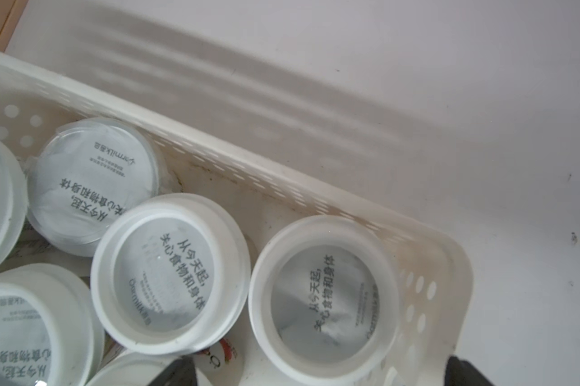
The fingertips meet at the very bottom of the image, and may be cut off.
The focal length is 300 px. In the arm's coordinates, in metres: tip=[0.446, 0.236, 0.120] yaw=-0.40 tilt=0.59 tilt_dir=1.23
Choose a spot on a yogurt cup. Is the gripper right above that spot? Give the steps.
Yogurt cup: at (325, 281)
Going straight down, the gripper lands at: (320, 335)
Error right in the image ≈ 0.002 m
Error up in the image ≈ 0.023 m
Image right, in the arm's axes = (cos(yaw), sin(yaw)) = (cos(-0.40), sin(-0.40)) = (0.921, -0.389)
Image up, in the arm's axes = (-sin(yaw), cos(yaw)) = (0.389, 0.921)
Move = error right × image right + error up × image up = 0.002 × (0.921, -0.389) + 0.023 × (0.389, 0.921) = (0.011, 0.020) m
New position = tip + move = (0.446, 0.236) + (0.011, 0.020) = (0.457, 0.256) m
Distance to move = √(0.011² + 0.020²) = 0.023 m
Lined up (within 0.02 m)? 0.023 ≥ 0.02, so no
